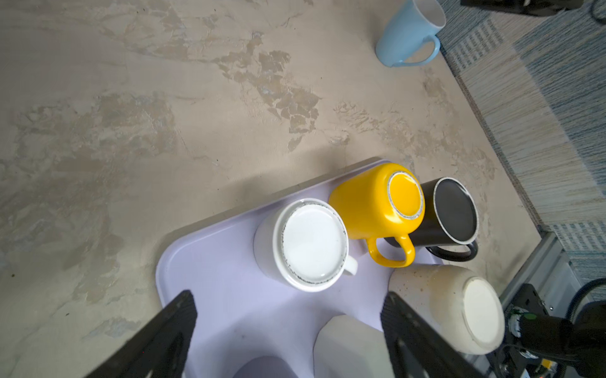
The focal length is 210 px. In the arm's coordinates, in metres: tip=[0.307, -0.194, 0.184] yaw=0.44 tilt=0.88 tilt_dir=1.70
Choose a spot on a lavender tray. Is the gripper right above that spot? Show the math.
Lavender tray: pixel (203, 262)
Spot straight below the gripper: (238, 282)
Error right in the picture ≈ -0.039 m
Error up in the picture ≈ 0.021 m
Picture right, in the arm's axes = (cos(yaw), sin(yaw)) = (cos(0.44), sin(0.44)) = (0.905, 0.426)
Picture up, in the arm's axes = (-sin(yaw), cos(yaw)) = (-0.426, 0.905)
Move = error right * picture right + error up * picture up = -0.039 * (0.905, 0.426) + 0.021 * (-0.426, 0.905) = (-0.044, 0.002) m
New position = tip + move = (0.307, -0.194) + (-0.044, 0.002) = (0.263, -0.192) m
Length of the move = sqrt((-0.044)^2 + 0.002^2) = 0.044 m
Lined up (within 0.02 m)? 0.044 >= 0.02, so no
